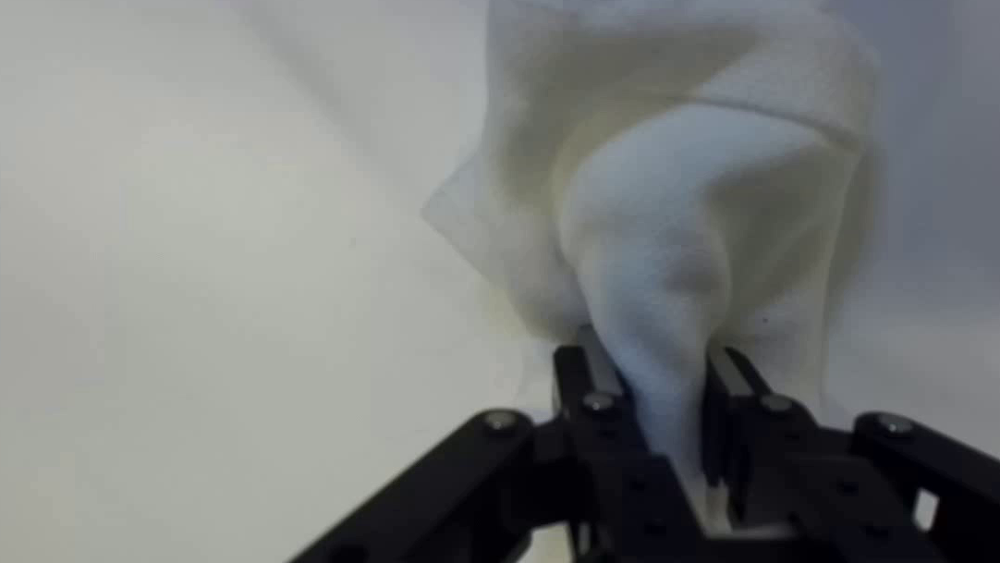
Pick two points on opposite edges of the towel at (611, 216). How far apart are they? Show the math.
Physical size ~ 9.9 cm
Endpoints: (441, 186), (831, 256)
Apparent size = sqrt((831 - 441)**2 + (256 - 186)**2) = 396 px
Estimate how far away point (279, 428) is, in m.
0.244
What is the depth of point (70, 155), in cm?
21.4
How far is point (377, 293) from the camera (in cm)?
20.9
